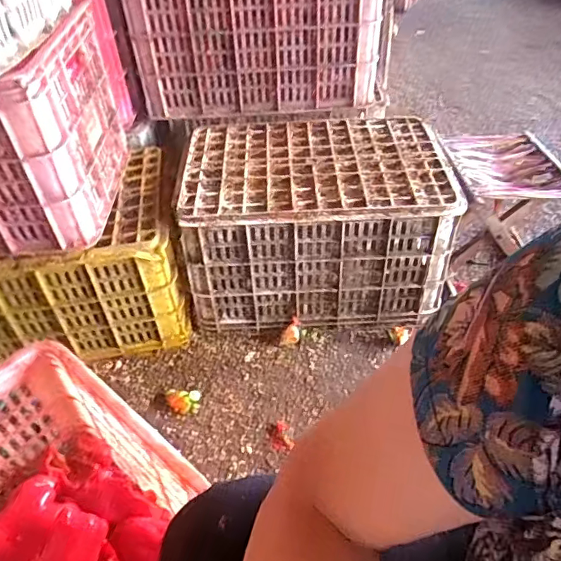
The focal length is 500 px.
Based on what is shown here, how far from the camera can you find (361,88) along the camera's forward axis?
1091 millimetres

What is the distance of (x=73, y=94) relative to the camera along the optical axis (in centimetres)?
79.1

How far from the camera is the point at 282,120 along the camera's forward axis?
1.126 meters

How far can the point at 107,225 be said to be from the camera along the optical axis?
0.881 m

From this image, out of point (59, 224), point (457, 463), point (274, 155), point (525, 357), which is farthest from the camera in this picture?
point (274, 155)

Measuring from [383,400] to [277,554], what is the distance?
0.351ft

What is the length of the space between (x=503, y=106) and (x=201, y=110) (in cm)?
120.5

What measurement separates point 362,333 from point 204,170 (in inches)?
17.87

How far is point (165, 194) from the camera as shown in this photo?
0.951 meters

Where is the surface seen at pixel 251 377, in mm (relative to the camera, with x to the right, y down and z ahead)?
(-56, 186, 971)

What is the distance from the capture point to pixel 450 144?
1078 millimetres

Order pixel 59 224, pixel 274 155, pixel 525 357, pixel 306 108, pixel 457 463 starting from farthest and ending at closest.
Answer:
pixel 306 108 > pixel 274 155 > pixel 59 224 > pixel 457 463 > pixel 525 357

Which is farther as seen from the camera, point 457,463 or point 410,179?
point 410,179

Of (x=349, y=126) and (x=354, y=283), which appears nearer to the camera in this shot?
(x=354, y=283)

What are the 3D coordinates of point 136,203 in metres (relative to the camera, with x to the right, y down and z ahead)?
(-0.267, -0.143, 0.939)

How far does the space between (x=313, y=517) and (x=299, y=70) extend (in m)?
0.973

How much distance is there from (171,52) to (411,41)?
66.85 inches

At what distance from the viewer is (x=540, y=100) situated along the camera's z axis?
1.794m

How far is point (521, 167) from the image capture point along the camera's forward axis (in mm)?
1020

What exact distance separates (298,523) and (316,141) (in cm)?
86.0

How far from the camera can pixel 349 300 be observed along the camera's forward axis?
39.54 inches

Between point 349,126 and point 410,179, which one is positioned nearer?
point 410,179

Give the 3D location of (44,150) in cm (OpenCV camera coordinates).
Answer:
(-33.1, -18.3, 71.0)
